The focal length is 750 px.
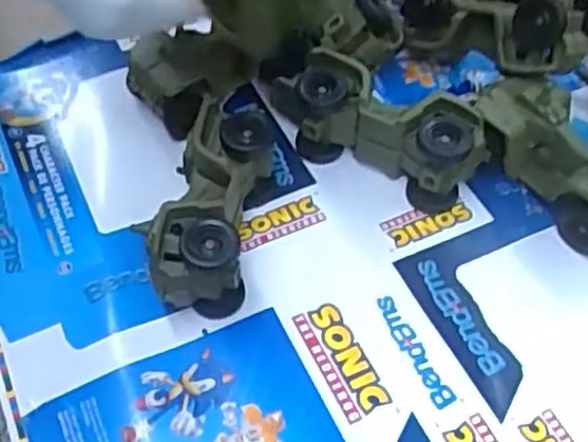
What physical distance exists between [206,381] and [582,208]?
1.071 ft

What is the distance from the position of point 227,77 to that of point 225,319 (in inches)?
9.46

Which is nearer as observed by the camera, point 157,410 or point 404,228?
point 157,410

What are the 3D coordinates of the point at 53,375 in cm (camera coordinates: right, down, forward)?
(-18.3, 11.7, 56.2)

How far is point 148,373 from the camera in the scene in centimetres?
56.1

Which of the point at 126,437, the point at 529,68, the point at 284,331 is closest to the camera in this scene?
the point at 126,437

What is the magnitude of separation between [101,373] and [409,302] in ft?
0.810

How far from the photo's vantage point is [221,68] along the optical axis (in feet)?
2.283

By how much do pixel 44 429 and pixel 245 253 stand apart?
20.7cm

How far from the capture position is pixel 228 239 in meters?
0.545

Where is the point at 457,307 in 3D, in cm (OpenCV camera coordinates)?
(13.0, 6.9, 60.0)

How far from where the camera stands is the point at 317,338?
583 mm

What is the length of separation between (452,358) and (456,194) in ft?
0.506

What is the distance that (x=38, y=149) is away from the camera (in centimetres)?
69.4

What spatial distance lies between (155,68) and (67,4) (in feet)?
0.407

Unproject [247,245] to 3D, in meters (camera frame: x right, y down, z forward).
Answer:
(-0.039, 0.021, 0.633)

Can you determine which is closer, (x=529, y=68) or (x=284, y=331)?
(x=284, y=331)

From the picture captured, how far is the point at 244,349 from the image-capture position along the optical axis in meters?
0.578

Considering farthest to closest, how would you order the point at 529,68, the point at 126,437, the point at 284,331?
the point at 529,68, the point at 284,331, the point at 126,437

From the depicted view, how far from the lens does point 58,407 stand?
1.796 ft

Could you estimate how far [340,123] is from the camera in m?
0.659

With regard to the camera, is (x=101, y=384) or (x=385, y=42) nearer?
(x=101, y=384)

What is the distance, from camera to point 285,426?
54.0cm
